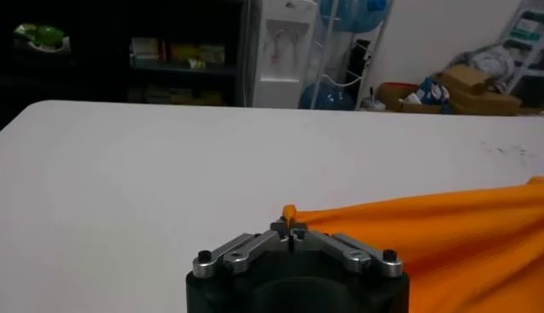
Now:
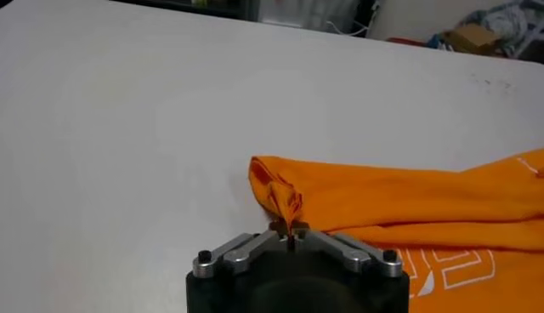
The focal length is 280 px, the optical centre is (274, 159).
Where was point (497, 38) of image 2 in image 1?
[488, 77]
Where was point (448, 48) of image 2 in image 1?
[442, 91]
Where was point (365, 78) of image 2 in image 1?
[377, 166]
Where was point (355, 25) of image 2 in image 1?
[349, 76]
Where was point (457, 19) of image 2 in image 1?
[446, 60]
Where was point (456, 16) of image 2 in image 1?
[444, 58]
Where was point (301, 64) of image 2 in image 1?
[309, 157]
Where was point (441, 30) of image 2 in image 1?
[432, 72]
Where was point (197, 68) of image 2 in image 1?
[202, 181]
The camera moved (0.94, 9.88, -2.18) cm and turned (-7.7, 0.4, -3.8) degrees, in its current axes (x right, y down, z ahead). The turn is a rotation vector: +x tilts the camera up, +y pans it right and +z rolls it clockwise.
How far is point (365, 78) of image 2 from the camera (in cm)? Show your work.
In image 1: (377, 166)
Lens distortion: small
With the camera's turn undone = (377, 166) rotated by (7.7, -0.4, 3.8) degrees = (376, 135)
Shift in y = 135 - 78 = 57 px
Pixels from centre = 135 - 159 = -24 px
Depth = (focal length * move down - pixels from centre * move ahead) / shift = (280 * 9.88 - (-24) * (-2.18)) / 57 = (2766.4 - 52.32) / 57 = 2714.08 / 57 = 47.6 cm
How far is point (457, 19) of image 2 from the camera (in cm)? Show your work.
In image 1: (446, 60)
Lens distortion: small
With the camera's turn undone = (446, 60) rotated by (7.7, -0.4, 3.8) degrees = (461, 28)
Shift in y = 28 - 19 = 9 px, too small to triangulate
Depth ≈ 218.2 cm
